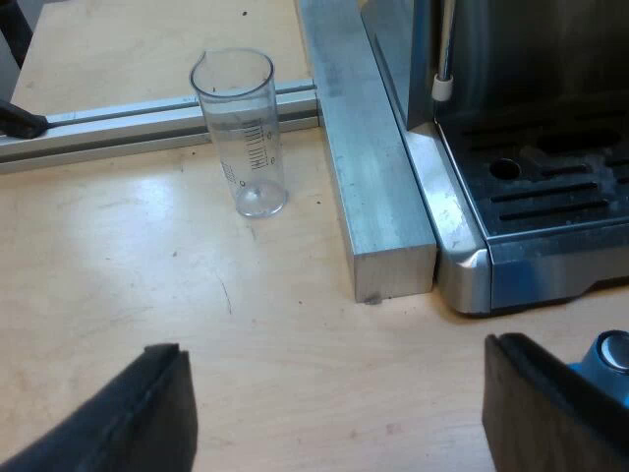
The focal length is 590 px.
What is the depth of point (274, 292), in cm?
40.4
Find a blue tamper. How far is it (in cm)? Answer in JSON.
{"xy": [607, 356], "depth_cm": 28.2}
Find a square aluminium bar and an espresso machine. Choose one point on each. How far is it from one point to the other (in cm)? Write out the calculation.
Square aluminium bar: at (369, 187), depth: about 38.8 cm
Espresso machine: at (531, 147), depth: about 39.3 cm
Difference across the image: about 10.9 cm
Depth difference = 39.3 - 38.8 = 0.5 cm
Straight-line distance = sqrt(difference across the image^2 + depth difference^2) = sqrt(10.9^2 + 0.5^2) = 10.9 cm
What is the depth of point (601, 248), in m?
0.345
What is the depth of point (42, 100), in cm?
56.0
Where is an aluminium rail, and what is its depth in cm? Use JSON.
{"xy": [118, 128], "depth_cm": 48.1}
